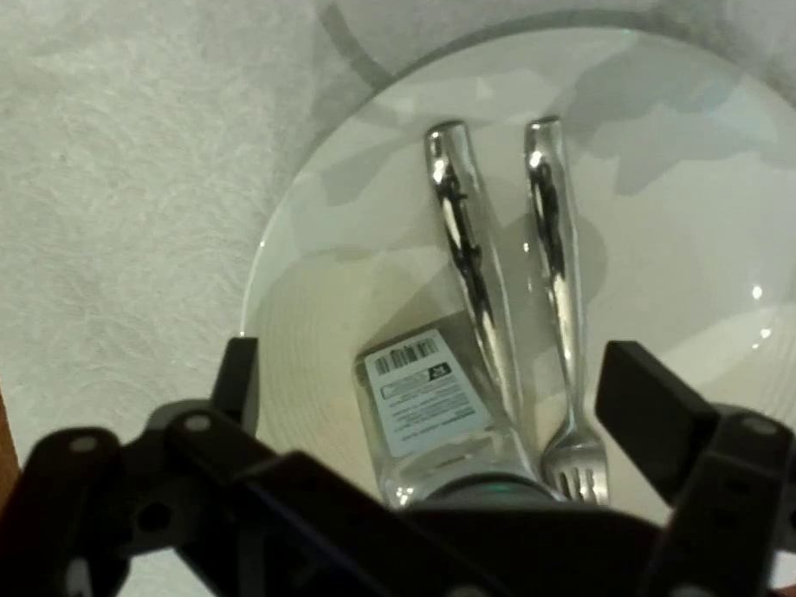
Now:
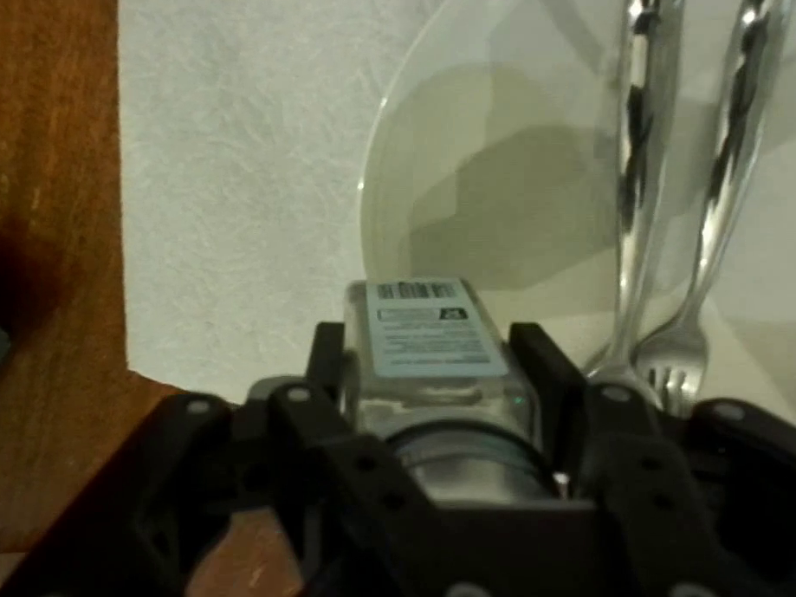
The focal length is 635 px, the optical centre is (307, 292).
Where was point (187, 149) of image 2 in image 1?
[69, 381]
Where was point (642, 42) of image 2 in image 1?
[450, 204]
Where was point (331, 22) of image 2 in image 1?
[179, 241]
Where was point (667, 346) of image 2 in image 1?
[568, 450]
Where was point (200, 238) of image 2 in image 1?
hidden
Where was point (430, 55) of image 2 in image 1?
[275, 259]
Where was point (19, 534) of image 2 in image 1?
out of view
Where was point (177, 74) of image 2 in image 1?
[43, 316]
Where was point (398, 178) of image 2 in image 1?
[279, 367]
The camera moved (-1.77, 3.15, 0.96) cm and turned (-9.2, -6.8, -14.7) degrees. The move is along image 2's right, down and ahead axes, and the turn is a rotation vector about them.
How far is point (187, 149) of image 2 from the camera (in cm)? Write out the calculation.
In image 1: (69, 381)
Lens distortion: small
With the camera's turn undone = (69, 381) rotated by (9.2, 6.8, 14.7) degrees = (150, 227)
Shift in y = 227 - 149 = 78 px
Pixels from centre = 227 - 292 = -65 px
Depth = (focal length · move down - pixels from centre · move ahead) / shift = (635 · 3.15 - (-65) · 0.96) / 78 = (2000.25 - (-62.4)) / 78 = 2062.65 / 78 = 26.4 cm
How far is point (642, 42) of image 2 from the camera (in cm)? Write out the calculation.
In image 1: (450, 204)
Lens distortion: small
With the camera's turn undone = (450, 204) rotated by (9.2, 6.8, 14.7) degrees = (570, 145)
Shift in y = 145 - 42 = 103 px
Pixels from centre = 145 - 292 = -147 px
Depth = (focal length · move down - pixels from centre · move ahead) / shift = (635 · 3.15 - (-147) · 0.96) / 103 = (2000.25 - (-141.12)) / 103 = 2141.37 / 103 = 20.8 cm
